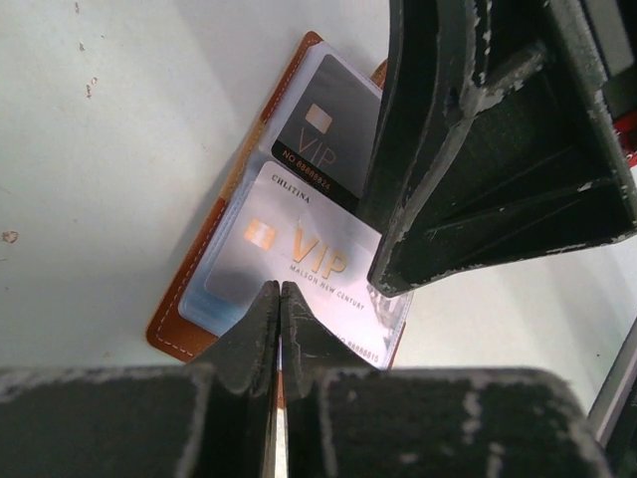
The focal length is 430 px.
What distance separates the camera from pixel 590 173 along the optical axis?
11.3cm

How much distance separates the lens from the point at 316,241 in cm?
16.9

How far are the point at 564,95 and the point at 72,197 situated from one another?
0.466ft

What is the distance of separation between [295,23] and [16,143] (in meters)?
0.135

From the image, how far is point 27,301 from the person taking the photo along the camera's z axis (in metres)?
0.122

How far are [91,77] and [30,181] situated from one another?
4.4cm

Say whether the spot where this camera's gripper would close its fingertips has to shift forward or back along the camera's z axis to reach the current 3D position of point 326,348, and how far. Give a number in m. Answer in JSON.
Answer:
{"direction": "back", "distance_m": 0.061}

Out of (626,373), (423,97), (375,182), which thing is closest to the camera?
(423,97)

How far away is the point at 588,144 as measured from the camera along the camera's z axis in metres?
0.109

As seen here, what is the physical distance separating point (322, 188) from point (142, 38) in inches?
3.56

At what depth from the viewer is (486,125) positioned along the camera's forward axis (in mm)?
114

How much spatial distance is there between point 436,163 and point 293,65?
0.110 meters

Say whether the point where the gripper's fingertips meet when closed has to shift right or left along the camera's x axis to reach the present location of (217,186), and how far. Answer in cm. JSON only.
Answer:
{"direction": "left", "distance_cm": 2.6}

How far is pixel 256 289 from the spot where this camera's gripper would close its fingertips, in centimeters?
1.1

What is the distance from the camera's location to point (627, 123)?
0.382ft

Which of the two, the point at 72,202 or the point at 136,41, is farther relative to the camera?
the point at 136,41

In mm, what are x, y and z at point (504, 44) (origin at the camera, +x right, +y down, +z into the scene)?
(39, -41, 92)

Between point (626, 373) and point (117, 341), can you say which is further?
point (626, 373)

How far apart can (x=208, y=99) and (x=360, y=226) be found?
0.081 meters

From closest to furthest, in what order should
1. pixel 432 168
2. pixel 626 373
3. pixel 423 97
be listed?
pixel 432 168 → pixel 423 97 → pixel 626 373

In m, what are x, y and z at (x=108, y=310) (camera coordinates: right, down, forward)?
(-0.069, 0.023, 0.135)

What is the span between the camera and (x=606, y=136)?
0.101 meters

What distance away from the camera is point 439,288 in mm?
228

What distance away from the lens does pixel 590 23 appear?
0.084 metres

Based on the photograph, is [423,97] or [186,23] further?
[186,23]

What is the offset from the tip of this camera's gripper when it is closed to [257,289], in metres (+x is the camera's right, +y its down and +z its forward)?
(-0.009, 0.000, 0.006)

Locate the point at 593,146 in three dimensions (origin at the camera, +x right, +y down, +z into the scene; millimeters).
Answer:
(65, -22, 107)
